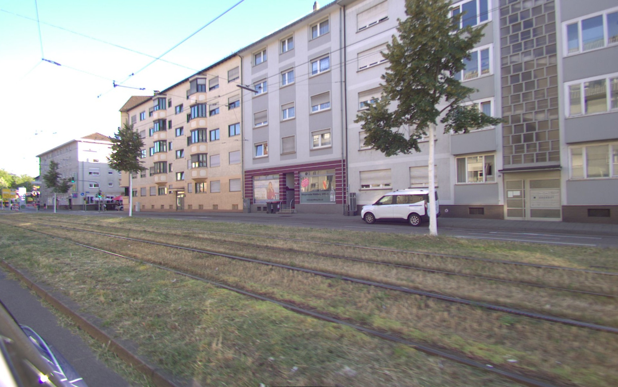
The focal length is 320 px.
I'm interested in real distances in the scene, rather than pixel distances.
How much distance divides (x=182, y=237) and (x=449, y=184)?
14754mm

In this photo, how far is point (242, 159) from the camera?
31.9m

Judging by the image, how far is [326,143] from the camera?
83.5 feet

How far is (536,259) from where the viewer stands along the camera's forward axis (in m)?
6.33

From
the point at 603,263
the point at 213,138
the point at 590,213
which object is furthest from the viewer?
the point at 213,138

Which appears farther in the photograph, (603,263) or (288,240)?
(288,240)

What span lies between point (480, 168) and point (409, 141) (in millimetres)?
11879

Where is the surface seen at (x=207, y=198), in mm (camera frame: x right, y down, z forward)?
(-10885, 666, 36058)

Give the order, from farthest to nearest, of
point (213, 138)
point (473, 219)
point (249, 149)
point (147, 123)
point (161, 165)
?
point (147, 123) > point (161, 165) > point (213, 138) > point (249, 149) > point (473, 219)

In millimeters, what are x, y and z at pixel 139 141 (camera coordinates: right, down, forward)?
(-13356, -4012, 26027)

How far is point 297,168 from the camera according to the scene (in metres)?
26.9

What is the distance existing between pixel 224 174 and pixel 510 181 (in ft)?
84.3

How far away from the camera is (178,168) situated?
1597 inches

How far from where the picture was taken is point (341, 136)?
23.9m

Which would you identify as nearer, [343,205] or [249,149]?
[343,205]

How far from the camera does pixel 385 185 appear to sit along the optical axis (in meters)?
21.7

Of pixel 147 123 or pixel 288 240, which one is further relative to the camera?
pixel 147 123

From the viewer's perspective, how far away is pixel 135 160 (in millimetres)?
25942

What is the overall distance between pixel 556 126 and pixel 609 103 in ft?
6.97

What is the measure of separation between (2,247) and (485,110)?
14947 millimetres

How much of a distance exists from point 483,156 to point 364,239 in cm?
1115

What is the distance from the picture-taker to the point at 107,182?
2883 inches

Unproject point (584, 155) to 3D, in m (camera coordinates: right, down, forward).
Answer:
(13.52, -1.73, 15.51)
